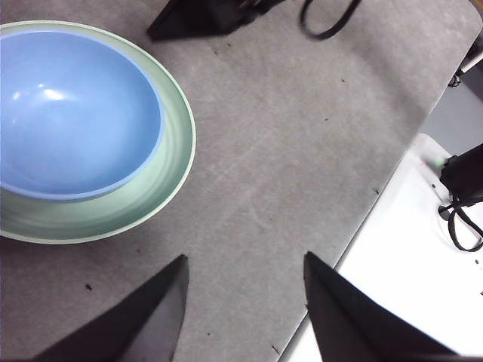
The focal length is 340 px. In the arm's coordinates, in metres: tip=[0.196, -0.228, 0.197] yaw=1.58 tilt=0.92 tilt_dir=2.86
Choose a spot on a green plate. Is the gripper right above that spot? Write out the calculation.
Green plate: pixel (32, 220)
Going straight down, the gripper lands at: (172, 323)
Error right in the image ≈ -0.103 m
Error up in the image ≈ 0.056 m
Image right, in the arm's axes = (cos(yaw), sin(yaw)) = (cos(1.58), sin(1.58)) = (-0.009, 1.000)
Image up, in the arm's axes = (-sin(yaw), cos(yaw)) = (-1.000, -0.009)
Move = error right × image right + error up × image up = -0.103 × (-0.009, 1.000) + 0.056 × (-1.000, -0.009) = (-0.055, -0.104) m
Target = tip + move = (0.196, -0.228) + (-0.055, -0.104) = (0.141, -0.332) m
Length of the move = √((-0.055)² + (-0.104)²) = 0.118 m
Lined up (within 0.02 m)? 0.118 ≥ 0.02, so no
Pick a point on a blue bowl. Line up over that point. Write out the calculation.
Blue bowl: pixel (83, 122)
Going straight down, the gripper lands at: (172, 323)
Error right in the image ≈ -0.092 m
Error up in the image ≈ 0.146 m
Image right, in the arm's axes = (cos(yaw), sin(yaw)) = (cos(1.58), sin(1.58)) = (-0.009, 1.000)
Image up, in the arm's axes = (-sin(yaw), cos(yaw)) = (-1.000, -0.009)
Move = error right × image right + error up × image up = -0.092 × (-0.009, 1.000) + 0.146 × (-1.000, -0.009) = (-0.145, -0.093) m
Target = tip + move = (0.196, -0.228) + (-0.145, -0.093) = (0.051, -0.321) m
Length of the move = √((-0.145)² + (-0.093)²) = 0.172 m
Lined up already (within 0.02 m)? 0.172 ≥ 0.02, so no
